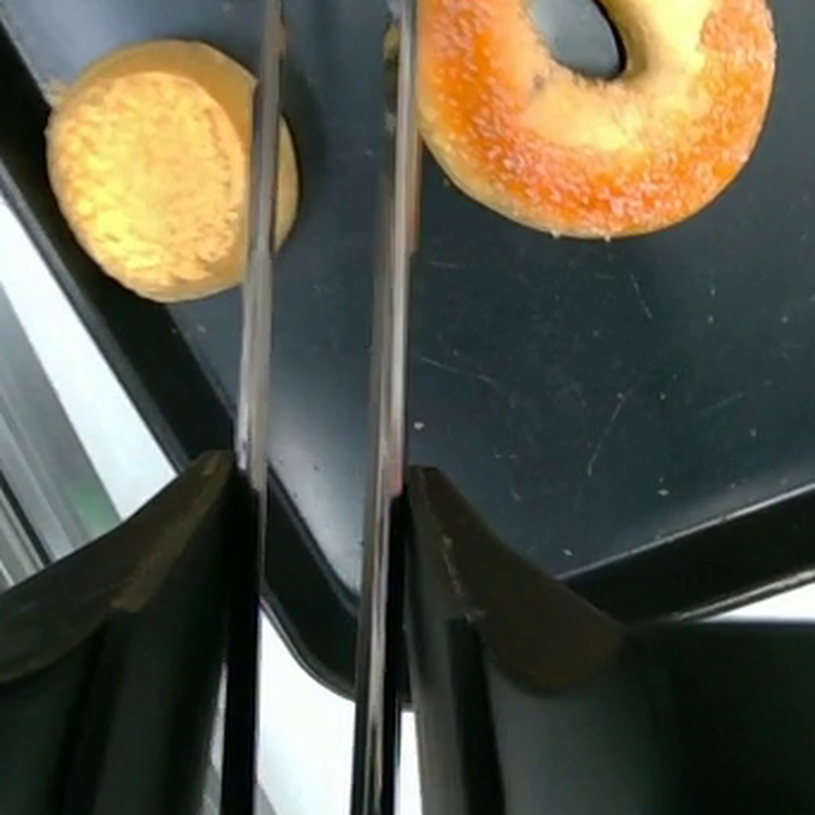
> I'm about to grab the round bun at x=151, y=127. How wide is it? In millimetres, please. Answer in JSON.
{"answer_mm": 50}
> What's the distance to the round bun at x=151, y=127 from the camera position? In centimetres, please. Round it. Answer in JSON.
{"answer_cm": 22}
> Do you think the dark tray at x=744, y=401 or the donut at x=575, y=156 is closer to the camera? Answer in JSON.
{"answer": "donut"}
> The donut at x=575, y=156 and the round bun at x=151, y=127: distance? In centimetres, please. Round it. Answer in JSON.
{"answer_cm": 10}
